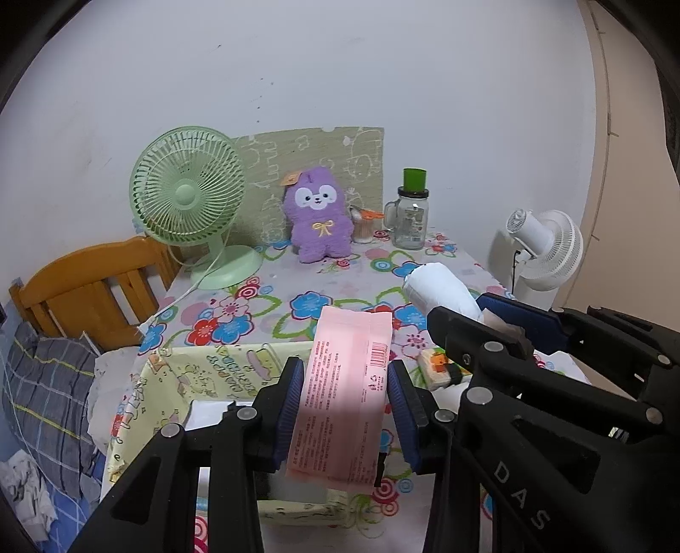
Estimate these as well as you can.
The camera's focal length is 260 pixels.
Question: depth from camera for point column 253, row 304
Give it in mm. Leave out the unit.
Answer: 451

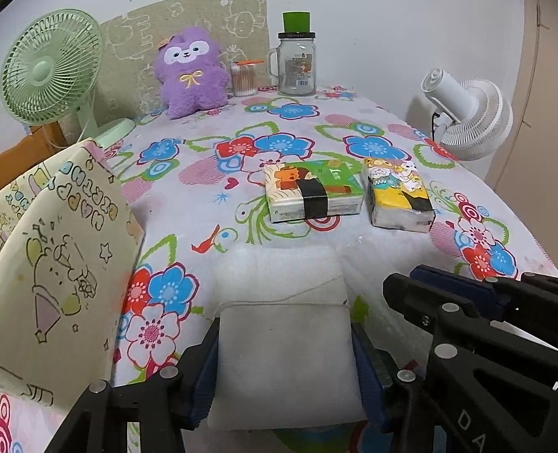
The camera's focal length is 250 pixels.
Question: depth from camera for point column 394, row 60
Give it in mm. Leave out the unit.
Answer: 572

